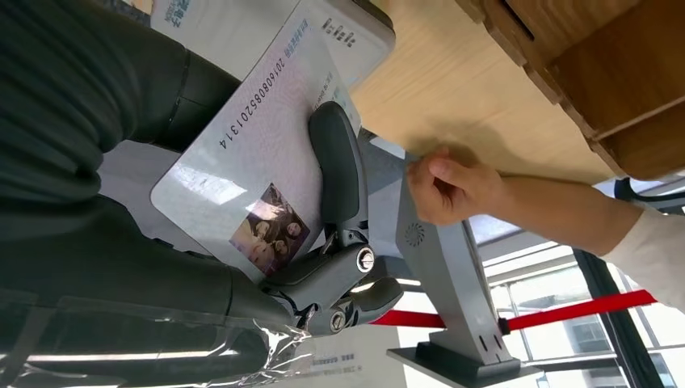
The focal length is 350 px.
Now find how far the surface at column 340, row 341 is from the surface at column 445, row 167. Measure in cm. They're about 291.3 cm apart.
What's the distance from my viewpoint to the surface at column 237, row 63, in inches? Estimated at 8.8 in.
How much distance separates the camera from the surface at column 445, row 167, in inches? 13.7 in or so.
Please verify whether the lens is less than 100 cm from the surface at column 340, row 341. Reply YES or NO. NO
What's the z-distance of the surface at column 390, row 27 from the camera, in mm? Maybe 228 mm.
